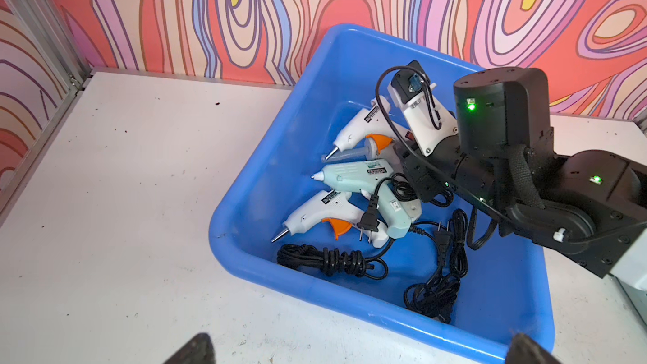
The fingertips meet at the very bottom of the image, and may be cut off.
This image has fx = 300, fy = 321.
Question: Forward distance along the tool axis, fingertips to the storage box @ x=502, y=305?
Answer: Around 15.8 centimetres to go.

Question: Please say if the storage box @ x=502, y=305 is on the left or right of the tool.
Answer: Hmm, right.

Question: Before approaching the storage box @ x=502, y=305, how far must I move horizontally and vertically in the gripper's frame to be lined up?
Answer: Move 14.7 centimetres to the right and 15.8 centimetres down.

